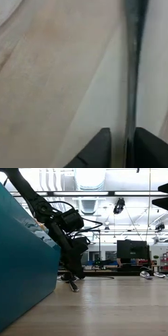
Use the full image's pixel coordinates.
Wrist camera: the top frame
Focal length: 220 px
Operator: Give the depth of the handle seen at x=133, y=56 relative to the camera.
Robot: About 10.3 centimeters
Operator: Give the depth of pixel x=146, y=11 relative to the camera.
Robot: About 11.3 centimeters
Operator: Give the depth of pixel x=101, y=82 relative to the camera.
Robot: About 10.4 centimeters
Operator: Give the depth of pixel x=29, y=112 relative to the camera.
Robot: About 9.9 centimeters
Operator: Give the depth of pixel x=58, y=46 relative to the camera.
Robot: About 10.7 centimeters
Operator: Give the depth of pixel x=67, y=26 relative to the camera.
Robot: About 11.0 centimeters
